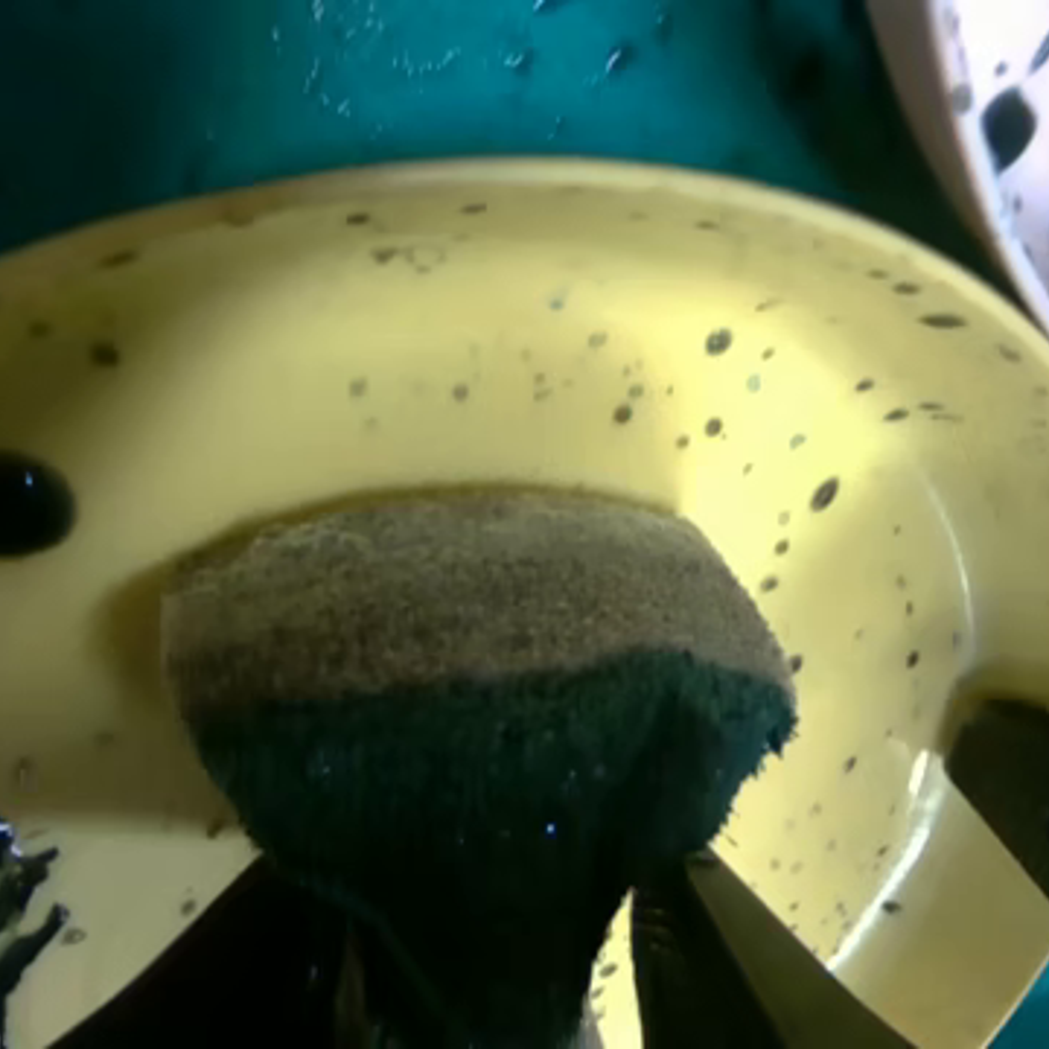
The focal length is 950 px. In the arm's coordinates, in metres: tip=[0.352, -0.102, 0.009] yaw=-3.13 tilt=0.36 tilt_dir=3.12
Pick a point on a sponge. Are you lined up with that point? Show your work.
Sponge: pixel (476, 665)
Going straight down, the gripper lands at: (479, 862)
Offset right in the image ≈ -0.003 m
Offset up in the image ≈ 0.029 m
Image right, in the arm's axes = (cos(yaw), sin(yaw)) = (cos(-3.13), sin(-3.13)) = (-1.000, -0.012)
Image up, in the arm's axes = (-sin(yaw), cos(yaw)) = (0.012, -1.000)
Move = offset right · image right + offset up · image up = -0.003 · (-1.000, -0.012) + 0.029 · (0.012, -1.000) = (0.003, -0.029) m
Goal = tip + move = (0.352, -0.102) + (0.003, -0.029) = (0.355, -0.131) m
Length of the move = √(0.003² + (-0.029)²) = 0.029 m
Lined up (within 0.02 m)? 0.029 ≥ 0.02, so no
